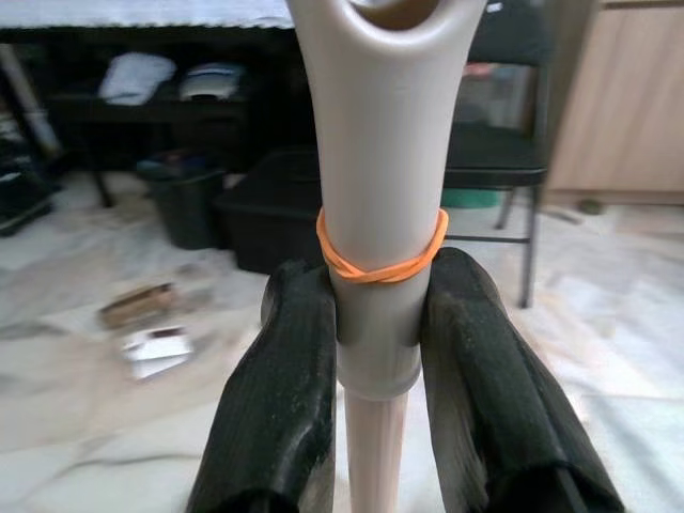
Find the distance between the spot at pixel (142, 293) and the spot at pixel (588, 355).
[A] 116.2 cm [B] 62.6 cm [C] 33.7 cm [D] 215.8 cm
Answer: [A] 116.2 cm
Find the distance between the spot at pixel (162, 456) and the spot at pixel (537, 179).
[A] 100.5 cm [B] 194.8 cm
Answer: [A] 100.5 cm
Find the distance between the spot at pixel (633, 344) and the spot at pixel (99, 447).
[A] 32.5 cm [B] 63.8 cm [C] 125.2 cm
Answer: [C] 125.2 cm
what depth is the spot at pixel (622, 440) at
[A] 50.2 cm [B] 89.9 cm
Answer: [B] 89.9 cm
